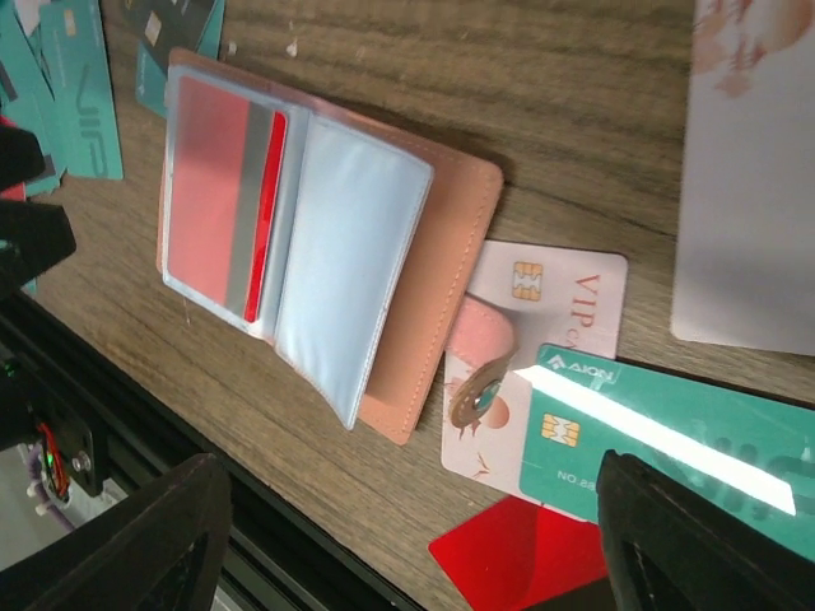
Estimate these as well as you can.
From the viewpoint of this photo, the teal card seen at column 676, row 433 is 13.4 cm away.
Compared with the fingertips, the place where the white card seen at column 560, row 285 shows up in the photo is higher.
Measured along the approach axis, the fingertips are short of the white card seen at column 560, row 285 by 6.1 cm.
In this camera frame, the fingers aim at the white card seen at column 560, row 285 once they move up.
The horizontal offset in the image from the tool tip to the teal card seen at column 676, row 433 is 7.2 cm to the right.
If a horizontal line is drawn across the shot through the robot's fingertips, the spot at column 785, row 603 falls below it.
